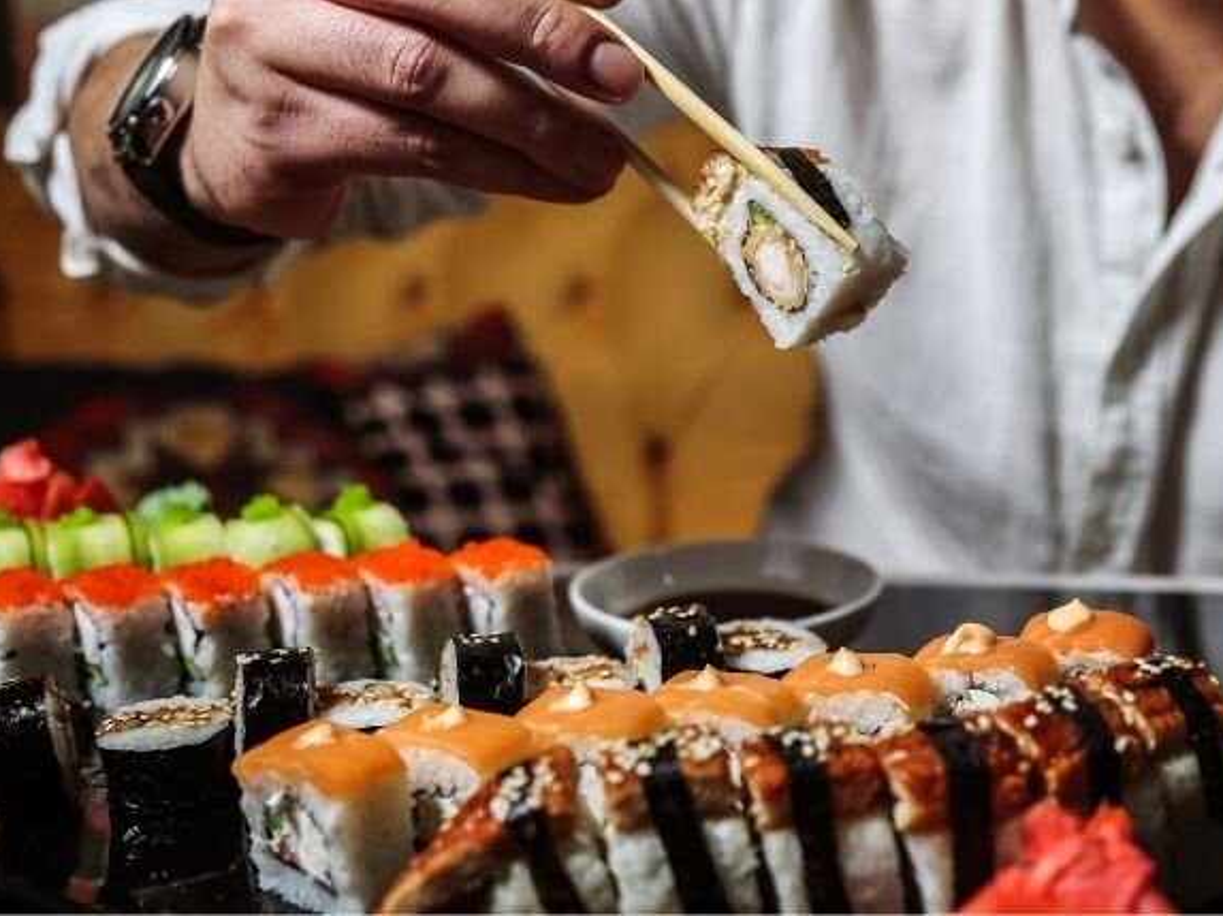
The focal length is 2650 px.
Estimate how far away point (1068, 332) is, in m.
1.123
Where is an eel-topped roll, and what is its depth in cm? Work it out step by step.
Position in the image: (799, 246)
Endpoints: (705, 165), (871, 308)
Apparent size = sqrt((871 - 705)^2 + (308 - 165)^2) = 219 px
Physical size ≈ 6.3 cm
Distance from the camera = focal length * physical size / apparent size = 2650 * 6.3 / 219 = 76.2 cm
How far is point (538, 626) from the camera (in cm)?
87.7
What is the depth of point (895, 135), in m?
1.141
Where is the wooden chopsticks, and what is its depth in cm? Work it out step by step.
Position in the image: (718, 135)
Endpoints: (581, 9), (854, 248)
Apparent size = sqrt((854 - 581)^2 + (248 - 9)^2) = 363 px
Physical size ≈ 10.3 cm
Distance from the camera = focal length * physical size / apparent size = 2650 * 10.3 / 363 = 75.2 cm
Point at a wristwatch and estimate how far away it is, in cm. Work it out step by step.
Position in the image: (165, 133)
Endpoints: (159, 37), (184, 229)
Apparent size = sqrt((184 - 159)^2 + (229 - 37)^2) = 194 px
Physical size ≈ 6.9 cm
Distance from the camera = focal length * physical size / apparent size = 2650 * 6.9 / 194 = 94.3 cm
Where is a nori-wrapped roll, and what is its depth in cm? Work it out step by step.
Position in the image: (24, 750)
Endpoints: (13, 682), (37, 818)
Apparent size = sqrt((37 - 13)^2 + (818 - 682)^2) = 138 px
Physical size ≈ 3.9 cm
Distance from the camera = focal length * physical size / apparent size = 2650 * 3.9 / 138 = 74.9 cm
